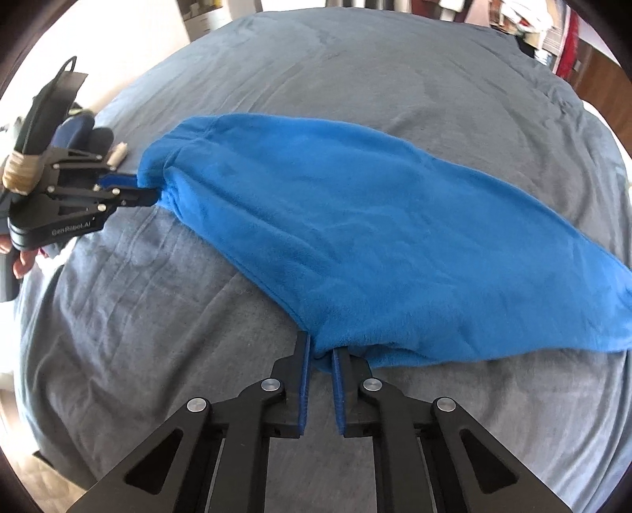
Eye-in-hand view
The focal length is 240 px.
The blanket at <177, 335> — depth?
0.150 metres.

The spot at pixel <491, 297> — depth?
0.131 metres.

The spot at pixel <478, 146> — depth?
0.205 metres.

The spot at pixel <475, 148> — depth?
0.203 metres.

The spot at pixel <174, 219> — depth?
0.194 metres.

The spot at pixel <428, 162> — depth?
0.183 metres.

